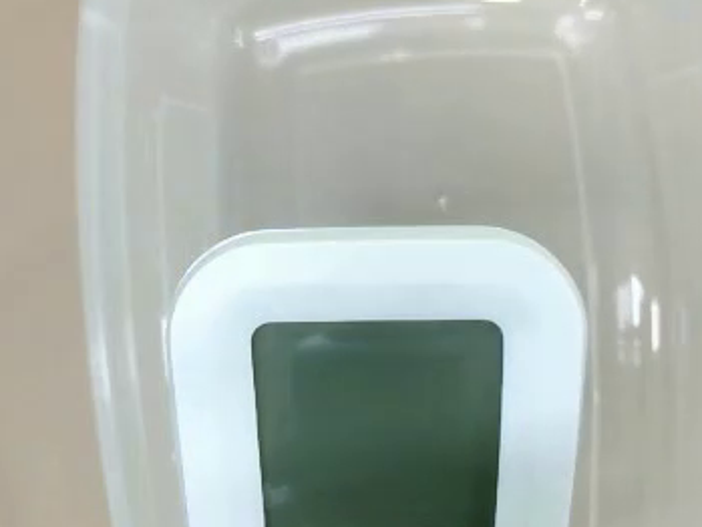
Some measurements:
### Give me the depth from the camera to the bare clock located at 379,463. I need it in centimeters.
It's roughly 10.7 cm from the lens.

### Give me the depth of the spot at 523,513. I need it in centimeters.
It's roughly 10.8 cm from the lens.

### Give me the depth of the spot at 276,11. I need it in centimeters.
It's roughly 29.6 cm from the lens.

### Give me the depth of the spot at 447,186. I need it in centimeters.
It's roughly 29.1 cm from the lens.

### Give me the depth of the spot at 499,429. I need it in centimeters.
It's roughly 10.6 cm from the lens.

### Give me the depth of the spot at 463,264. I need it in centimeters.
It's roughly 10.3 cm from the lens.

